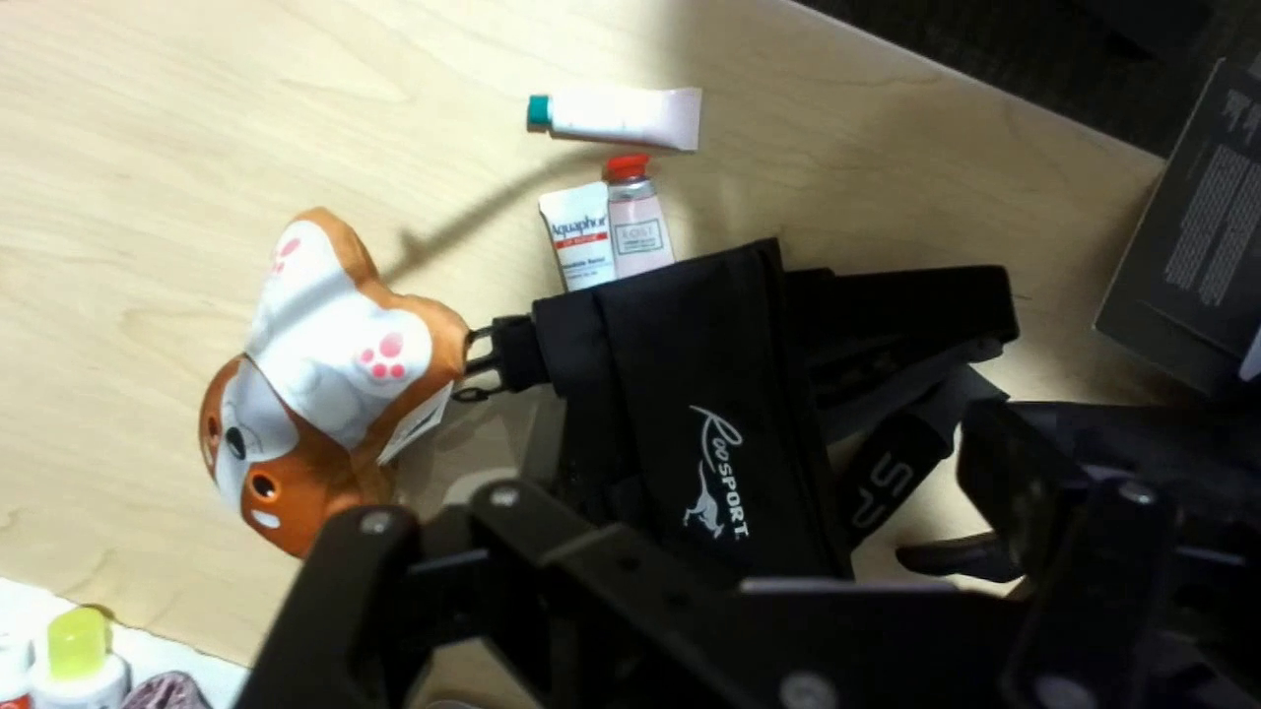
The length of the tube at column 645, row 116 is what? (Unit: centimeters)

Around 7.1 cm

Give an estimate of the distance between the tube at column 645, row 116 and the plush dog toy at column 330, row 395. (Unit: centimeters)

Around 16.1 cm

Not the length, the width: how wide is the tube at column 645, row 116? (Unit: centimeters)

Around 2.0 cm

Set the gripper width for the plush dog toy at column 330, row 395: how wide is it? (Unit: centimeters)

Around 7.1 cm

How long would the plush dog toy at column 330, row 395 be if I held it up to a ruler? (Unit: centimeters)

Around 10.4 cm

